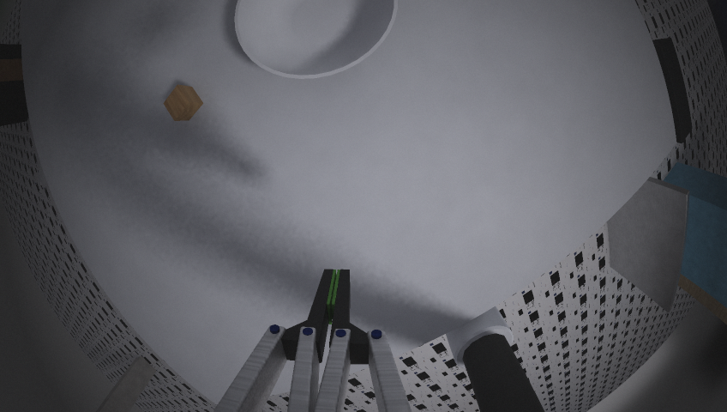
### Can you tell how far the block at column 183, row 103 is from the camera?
202 millimeters

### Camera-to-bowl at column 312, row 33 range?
205 millimeters

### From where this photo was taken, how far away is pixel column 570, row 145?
235 millimeters

